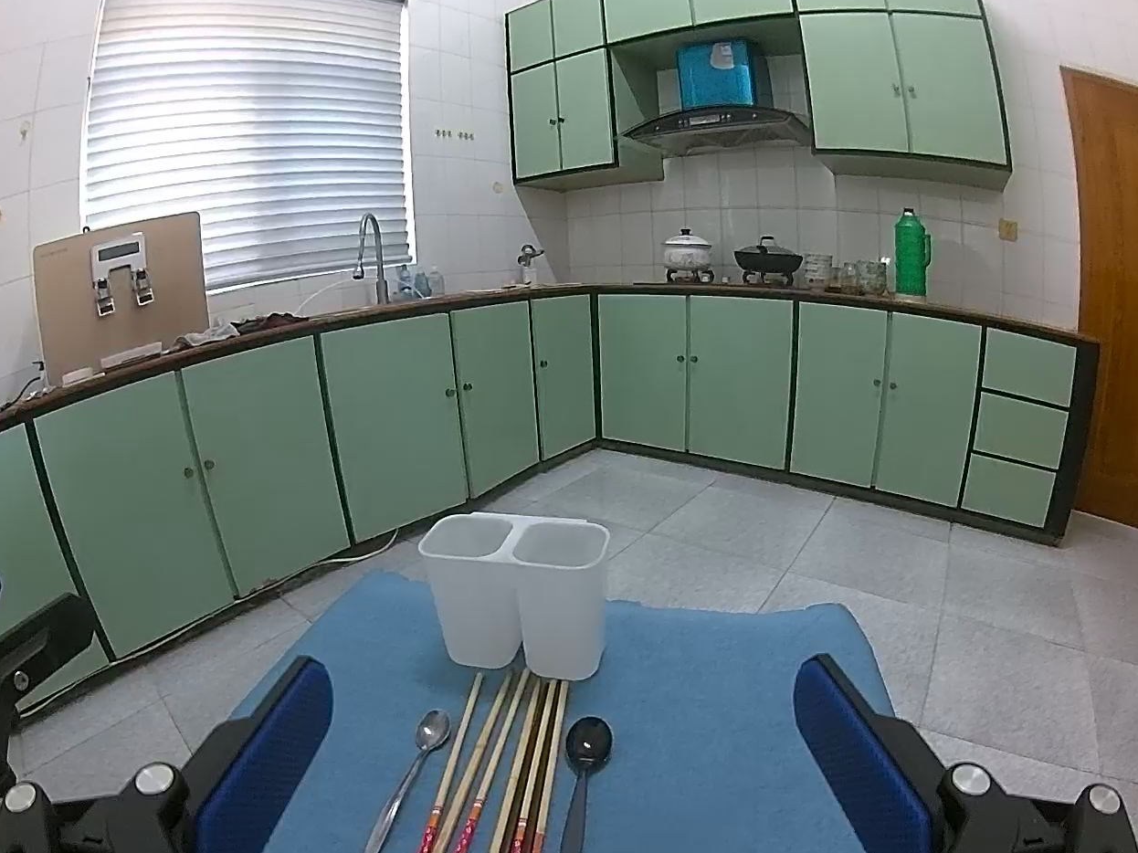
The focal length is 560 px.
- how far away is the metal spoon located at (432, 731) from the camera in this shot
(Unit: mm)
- About 416 millimetres.
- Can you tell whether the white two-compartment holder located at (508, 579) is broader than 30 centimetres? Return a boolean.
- false
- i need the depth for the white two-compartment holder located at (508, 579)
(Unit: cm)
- Maybe 44.2 centimetres.
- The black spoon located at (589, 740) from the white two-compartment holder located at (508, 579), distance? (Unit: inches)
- The distance is about 5.6 inches.
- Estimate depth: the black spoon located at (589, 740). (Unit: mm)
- 394 millimetres, roughly.
